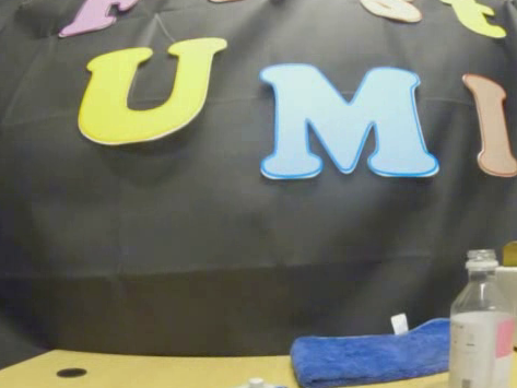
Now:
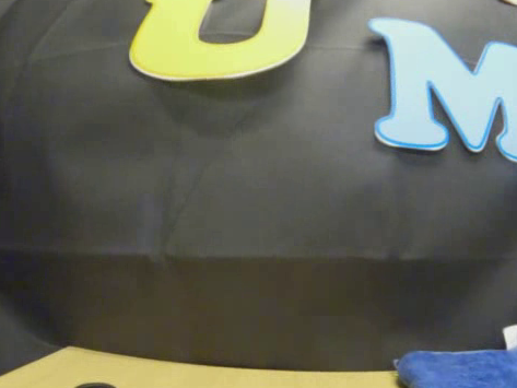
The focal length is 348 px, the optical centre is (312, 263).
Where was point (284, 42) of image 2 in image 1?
[189, 104]
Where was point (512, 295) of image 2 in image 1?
[394, 288]
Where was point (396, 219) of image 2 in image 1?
[281, 235]
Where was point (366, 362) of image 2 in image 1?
[273, 348]
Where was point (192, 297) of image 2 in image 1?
[139, 305]
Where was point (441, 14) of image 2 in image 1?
[330, 49]
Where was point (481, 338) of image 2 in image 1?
[372, 326]
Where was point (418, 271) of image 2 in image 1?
[303, 275]
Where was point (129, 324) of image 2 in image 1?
[97, 328]
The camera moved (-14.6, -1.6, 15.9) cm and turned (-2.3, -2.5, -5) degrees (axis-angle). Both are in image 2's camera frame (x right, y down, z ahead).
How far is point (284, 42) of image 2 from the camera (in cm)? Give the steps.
Same point in image 1: (189, 104)
Lens distortion: too large to triangulate
Depth by eye ≈ 46.9 cm
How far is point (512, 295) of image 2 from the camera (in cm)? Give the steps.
Same point in image 1: (394, 288)
Lens distortion: too large to triangulate
Depth by eye ≈ 51.4 cm
